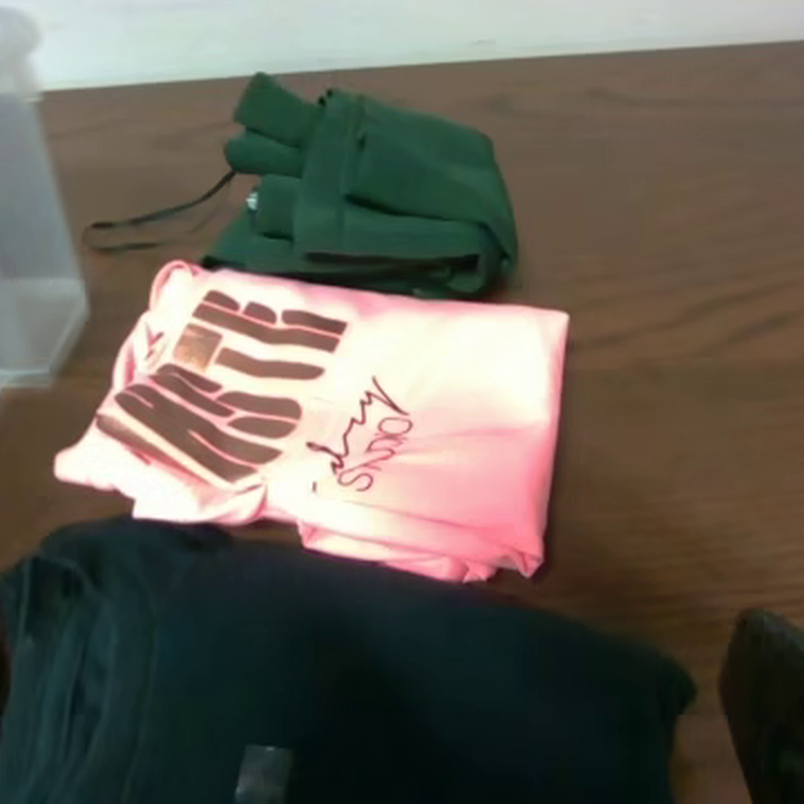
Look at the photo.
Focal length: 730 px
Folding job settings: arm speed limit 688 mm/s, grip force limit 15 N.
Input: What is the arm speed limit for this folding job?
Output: 688 mm/s
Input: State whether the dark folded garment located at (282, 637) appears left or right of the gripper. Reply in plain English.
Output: With the gripper as reference, the dark folded garment located at (282, 637) sits to the left.
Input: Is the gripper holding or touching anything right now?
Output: No, it doesn't appear to be holding or touching anything.
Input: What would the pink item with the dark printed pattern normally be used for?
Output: Wearing as clothing
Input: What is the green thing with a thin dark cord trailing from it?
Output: It is a folded piece of green fabric, probably a garment with a drawstring.
